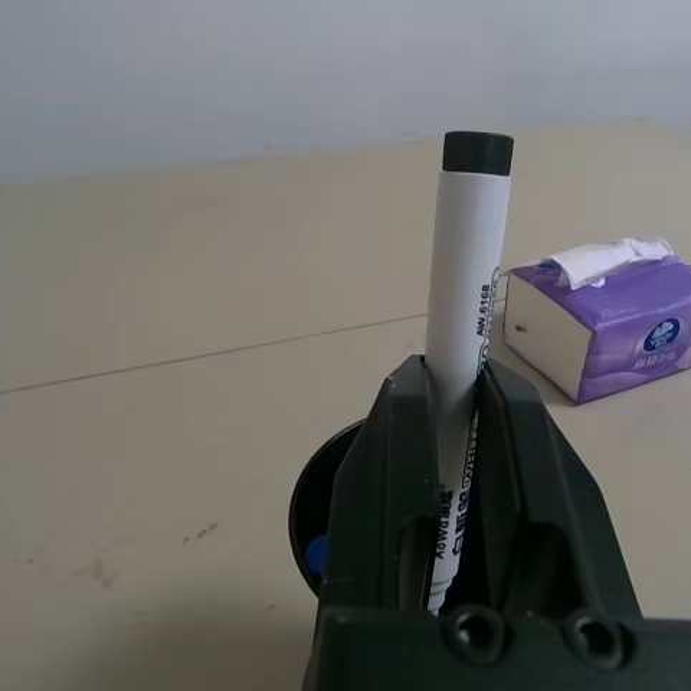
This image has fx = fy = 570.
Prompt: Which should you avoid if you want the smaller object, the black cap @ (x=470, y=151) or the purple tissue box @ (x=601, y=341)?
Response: the purple tissue box

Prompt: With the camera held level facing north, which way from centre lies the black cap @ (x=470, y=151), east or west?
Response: east

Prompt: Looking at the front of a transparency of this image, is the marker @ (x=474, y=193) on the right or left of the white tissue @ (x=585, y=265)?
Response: left

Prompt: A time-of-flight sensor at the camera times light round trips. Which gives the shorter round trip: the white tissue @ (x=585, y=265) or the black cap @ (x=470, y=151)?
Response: the black cap

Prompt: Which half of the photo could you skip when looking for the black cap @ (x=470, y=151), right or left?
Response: left

